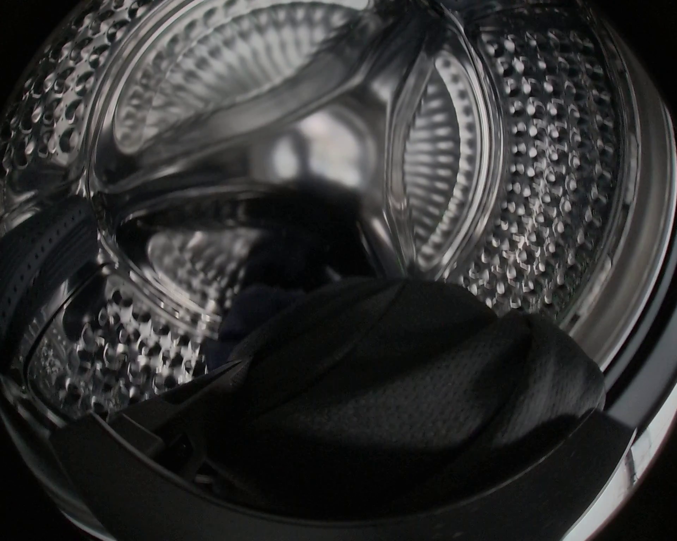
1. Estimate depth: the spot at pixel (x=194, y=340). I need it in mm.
187 millimeters.
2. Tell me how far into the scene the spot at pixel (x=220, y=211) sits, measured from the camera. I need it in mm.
141 millimeters.
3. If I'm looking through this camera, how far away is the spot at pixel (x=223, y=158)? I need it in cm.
11.2 centimeters.
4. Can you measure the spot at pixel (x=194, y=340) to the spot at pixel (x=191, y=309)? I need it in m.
0.040 meters.
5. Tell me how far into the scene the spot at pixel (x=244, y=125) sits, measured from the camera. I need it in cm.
10.0 centimeters.
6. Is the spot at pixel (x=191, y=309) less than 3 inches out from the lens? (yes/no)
No.
